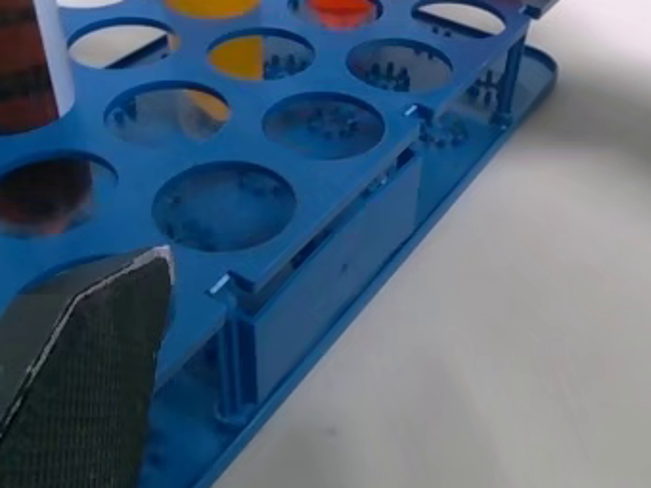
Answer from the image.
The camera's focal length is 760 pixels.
Pixel column 196, row 330 is at a depth of 0.126 metres.
A string stretched from pixel column 586, row 406 to pixel column 96, row 232 would measure 0.111 metres.
The depth of pixel column 586, row 406 is 0.169 metres.
The distance from the camera to pixel column 96, row 232 is 0.143 metres.
